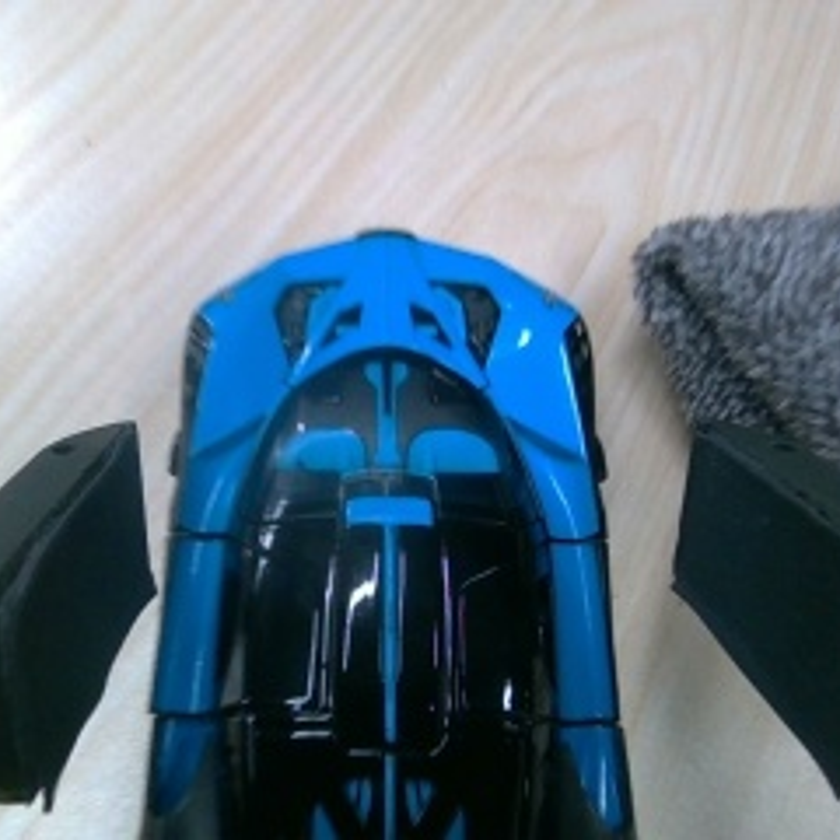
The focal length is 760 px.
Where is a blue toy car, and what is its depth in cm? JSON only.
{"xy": [386, 684], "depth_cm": 9.1}
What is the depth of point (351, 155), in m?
0.175
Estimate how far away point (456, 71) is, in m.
0.185
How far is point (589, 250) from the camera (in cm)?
16.3
